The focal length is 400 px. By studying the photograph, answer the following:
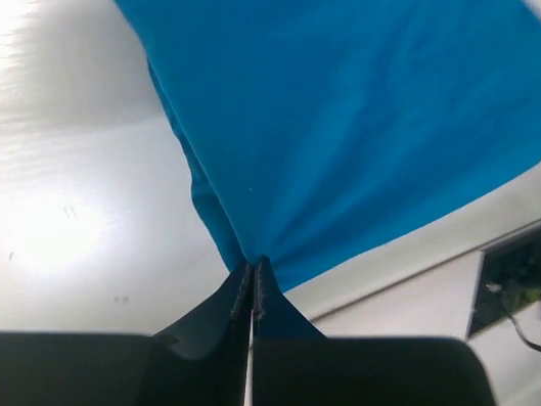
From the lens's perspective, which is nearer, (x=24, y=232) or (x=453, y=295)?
(x=24, y=232)

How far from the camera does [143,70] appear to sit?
0.737 feet

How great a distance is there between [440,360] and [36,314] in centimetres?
26.5

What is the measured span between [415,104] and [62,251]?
0.712 ft

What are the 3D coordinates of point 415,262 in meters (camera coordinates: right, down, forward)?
(0.142, 0.058, 0.392)

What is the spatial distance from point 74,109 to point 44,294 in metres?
0.11

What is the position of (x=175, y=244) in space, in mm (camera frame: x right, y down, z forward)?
(-64, 28, 267)

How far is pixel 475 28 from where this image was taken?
238mm

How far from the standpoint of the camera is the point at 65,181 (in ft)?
0.74

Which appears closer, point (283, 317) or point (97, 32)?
point (283, 317)

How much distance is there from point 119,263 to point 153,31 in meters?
0.14

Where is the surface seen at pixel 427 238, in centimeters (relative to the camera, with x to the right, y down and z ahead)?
(15.3, 3.5, 39.0)

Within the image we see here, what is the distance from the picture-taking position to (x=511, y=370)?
0.57m

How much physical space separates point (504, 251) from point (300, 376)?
1.613 feet

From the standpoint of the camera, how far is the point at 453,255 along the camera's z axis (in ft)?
1.37

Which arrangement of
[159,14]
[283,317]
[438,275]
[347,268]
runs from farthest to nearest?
[438,275], [347,268], [159,14], [283,317]

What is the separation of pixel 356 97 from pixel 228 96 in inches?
2.64

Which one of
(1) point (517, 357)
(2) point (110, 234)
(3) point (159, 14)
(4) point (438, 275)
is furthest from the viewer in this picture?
(1) point (517, 357)

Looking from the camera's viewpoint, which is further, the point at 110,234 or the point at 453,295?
the point at 453,295

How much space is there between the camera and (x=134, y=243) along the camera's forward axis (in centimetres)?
25.4

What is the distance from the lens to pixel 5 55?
0.638 feet

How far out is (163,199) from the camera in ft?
0.83

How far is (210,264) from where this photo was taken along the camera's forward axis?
28.5cm
